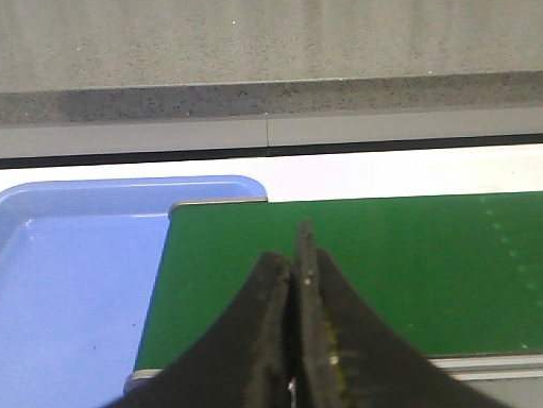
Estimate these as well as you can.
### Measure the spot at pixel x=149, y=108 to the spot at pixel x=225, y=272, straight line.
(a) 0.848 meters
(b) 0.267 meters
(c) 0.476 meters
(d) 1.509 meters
b

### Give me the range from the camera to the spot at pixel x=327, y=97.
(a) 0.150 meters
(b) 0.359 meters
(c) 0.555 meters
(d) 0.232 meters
c

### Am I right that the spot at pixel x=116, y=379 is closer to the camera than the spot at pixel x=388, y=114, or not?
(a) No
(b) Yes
b

